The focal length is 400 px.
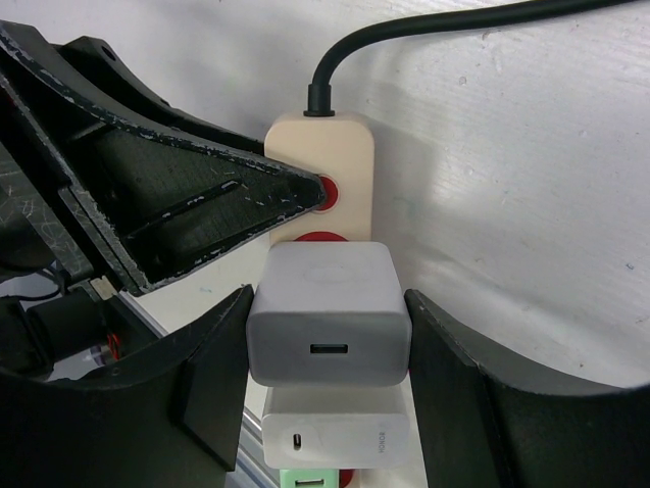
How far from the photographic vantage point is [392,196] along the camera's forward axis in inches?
8.14

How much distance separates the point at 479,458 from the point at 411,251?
0.467 feet

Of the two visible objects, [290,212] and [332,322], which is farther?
[290,212]

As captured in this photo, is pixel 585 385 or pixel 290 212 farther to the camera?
pixel 290 212

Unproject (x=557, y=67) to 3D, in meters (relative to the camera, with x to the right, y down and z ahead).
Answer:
(0.089, -0.067, 0.150)

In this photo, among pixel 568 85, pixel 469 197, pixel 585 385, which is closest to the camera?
pixel 585 385

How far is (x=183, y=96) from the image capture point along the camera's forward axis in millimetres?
286

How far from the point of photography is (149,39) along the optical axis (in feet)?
0.965

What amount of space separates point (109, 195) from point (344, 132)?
0.095 meters

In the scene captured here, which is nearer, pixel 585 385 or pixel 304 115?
pixel 585 385

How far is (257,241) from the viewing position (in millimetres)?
275

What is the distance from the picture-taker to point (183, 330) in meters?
0.102

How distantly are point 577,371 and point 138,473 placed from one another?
18.0 centimetres

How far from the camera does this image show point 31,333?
36.8cm

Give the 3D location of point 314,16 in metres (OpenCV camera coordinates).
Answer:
(-0.005, -0.117, 0.207)

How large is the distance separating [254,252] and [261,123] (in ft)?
0.285

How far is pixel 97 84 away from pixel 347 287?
5.81 inches

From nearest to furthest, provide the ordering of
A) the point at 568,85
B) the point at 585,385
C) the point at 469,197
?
1. the point at 585,385
2. the point at 568,85
3. the point at 469,197

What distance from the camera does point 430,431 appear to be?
0.106 meters

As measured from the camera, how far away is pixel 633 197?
5.74 inches

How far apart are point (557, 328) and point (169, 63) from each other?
292mm

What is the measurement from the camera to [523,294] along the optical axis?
0.179 m

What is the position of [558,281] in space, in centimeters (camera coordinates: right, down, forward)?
(10.0, 1.6, 16.9)
